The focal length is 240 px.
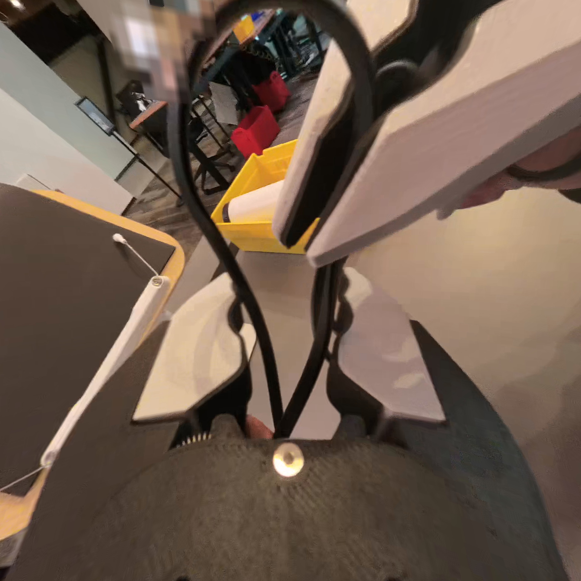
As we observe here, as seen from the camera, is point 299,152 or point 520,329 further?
point 520,329

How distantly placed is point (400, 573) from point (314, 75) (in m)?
3.960

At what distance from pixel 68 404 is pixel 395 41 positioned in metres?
0.356

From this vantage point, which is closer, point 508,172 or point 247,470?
point 247,470

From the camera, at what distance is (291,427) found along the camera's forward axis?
9.0cm

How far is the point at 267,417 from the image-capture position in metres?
0.329

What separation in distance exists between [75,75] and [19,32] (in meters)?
0.791

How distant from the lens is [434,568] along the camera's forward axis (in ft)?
0.121

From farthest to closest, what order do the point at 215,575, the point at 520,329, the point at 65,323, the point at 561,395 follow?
the point at 65,323 → the point at 520,329 → the point at 561,395 → the point at 215,575

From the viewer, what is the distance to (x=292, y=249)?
45.0 cm

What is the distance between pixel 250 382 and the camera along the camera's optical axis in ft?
0.262

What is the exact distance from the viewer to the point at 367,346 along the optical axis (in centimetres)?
7.9

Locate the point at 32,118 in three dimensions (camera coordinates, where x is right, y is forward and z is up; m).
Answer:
(-3.446, 3.260, 2.301)

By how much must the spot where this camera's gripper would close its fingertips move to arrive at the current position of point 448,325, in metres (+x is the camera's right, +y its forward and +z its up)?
(0.180, 0.134, -0.050)

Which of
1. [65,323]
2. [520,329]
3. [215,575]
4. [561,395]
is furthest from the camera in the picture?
[65,323]

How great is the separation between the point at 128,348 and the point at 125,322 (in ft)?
0.109

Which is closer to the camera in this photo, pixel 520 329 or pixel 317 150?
pixel 317 150

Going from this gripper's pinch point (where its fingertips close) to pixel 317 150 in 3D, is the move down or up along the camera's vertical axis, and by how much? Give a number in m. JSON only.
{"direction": "up", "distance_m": 0.018}

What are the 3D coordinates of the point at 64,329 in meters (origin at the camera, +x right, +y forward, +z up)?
(-0.251, 0.270, -0.043)

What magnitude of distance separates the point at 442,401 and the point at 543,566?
2.9 cm

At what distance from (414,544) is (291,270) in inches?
16.49

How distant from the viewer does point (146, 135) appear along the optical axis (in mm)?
2483

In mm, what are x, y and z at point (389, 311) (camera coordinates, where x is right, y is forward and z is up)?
(38, 94, -8)

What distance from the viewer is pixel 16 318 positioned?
26.5 centimetres

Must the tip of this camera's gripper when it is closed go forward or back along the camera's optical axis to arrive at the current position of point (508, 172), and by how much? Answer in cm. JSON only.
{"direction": "back", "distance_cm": 6.3}

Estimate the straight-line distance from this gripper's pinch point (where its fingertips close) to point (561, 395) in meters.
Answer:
0.260

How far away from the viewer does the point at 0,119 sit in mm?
3029
